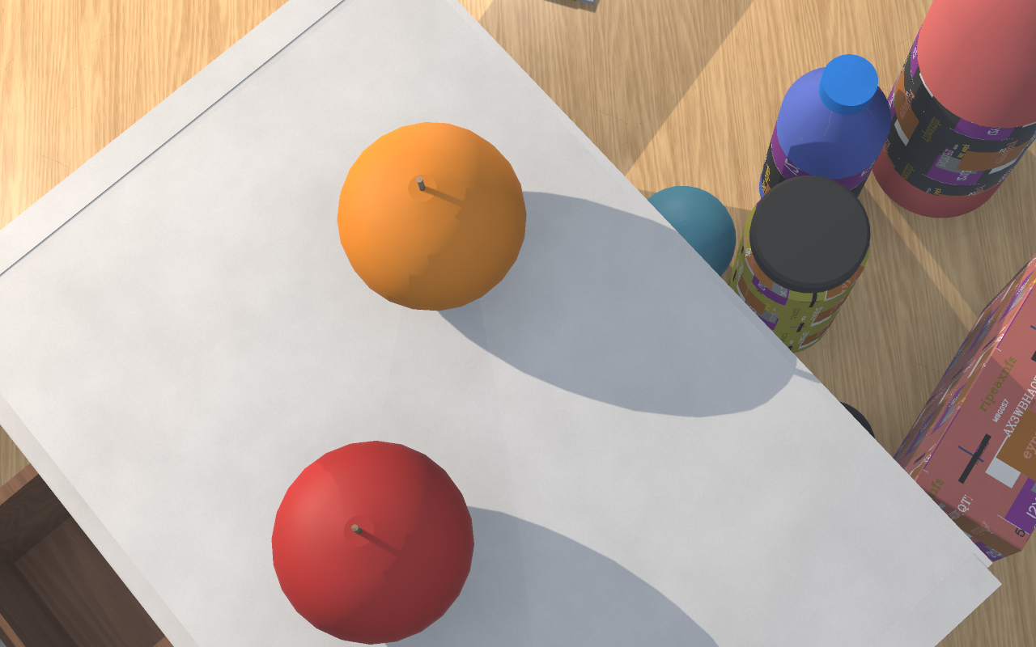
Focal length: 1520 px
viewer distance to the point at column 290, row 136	694 mm
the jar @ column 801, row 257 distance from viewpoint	815 mm
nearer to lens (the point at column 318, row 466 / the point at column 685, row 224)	The point at column 318, row 466
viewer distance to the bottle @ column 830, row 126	839 mm
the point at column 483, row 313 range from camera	668 mm
